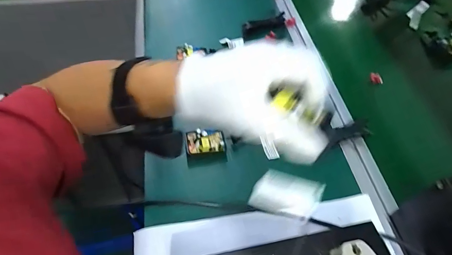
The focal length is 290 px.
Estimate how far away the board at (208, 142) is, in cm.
42.7
